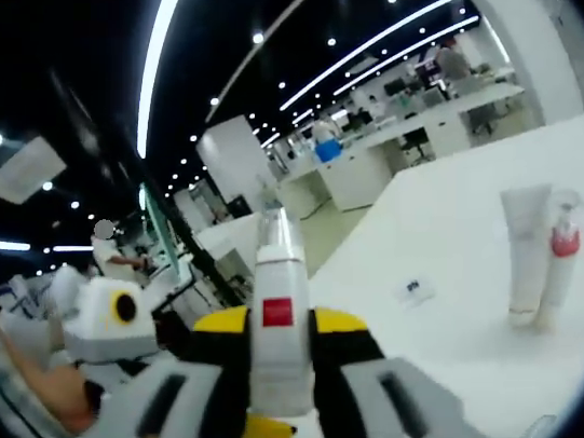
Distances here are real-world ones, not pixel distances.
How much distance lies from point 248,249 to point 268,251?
1919mm

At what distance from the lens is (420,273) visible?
1.217ft

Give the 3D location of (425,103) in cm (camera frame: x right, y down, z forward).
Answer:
(230.4, -192.4, 297.2)

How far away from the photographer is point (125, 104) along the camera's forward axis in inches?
82.21

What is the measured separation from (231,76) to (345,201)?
103.52 inches

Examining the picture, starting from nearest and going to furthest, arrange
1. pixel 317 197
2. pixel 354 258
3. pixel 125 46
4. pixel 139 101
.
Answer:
pixel 354 258 < pixel 125 46 < pixel 139 101 < pixel 317 197

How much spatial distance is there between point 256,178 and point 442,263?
4.478 meters

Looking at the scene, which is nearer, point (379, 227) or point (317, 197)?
point (379, 227)

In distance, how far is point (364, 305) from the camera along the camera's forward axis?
38.9cm

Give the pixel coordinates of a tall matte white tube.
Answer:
(527,257)

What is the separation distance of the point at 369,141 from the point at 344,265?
8.491 feet

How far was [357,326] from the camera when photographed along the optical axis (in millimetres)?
90

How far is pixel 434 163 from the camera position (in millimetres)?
799

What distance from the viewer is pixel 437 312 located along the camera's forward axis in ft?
0.890

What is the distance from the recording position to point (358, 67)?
179.21 inches

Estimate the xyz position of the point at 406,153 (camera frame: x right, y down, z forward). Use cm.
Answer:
(170.6, -94.5, 294.7)

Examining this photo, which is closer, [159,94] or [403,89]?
[159,94]

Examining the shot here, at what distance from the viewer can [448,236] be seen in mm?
401

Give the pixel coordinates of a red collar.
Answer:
[565, 243]
